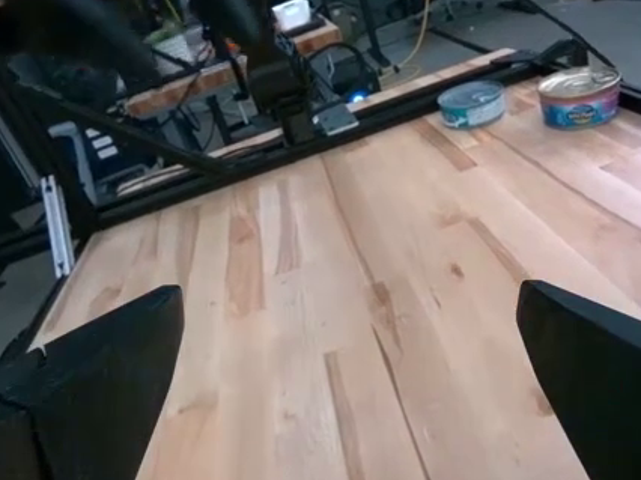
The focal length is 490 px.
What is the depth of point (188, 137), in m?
1.815
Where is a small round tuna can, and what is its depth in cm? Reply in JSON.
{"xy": [471, 101], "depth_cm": 64.7}
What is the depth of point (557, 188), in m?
0.475
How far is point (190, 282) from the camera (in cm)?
54.7
